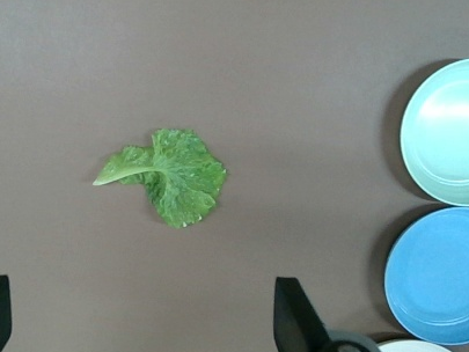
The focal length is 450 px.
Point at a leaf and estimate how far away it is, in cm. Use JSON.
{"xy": [183, 177], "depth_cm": 59.7}
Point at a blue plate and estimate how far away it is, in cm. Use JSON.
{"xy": [456, 270], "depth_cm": 62.7}
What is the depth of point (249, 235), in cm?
62.5
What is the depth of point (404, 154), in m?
0.59
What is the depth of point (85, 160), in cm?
60.9
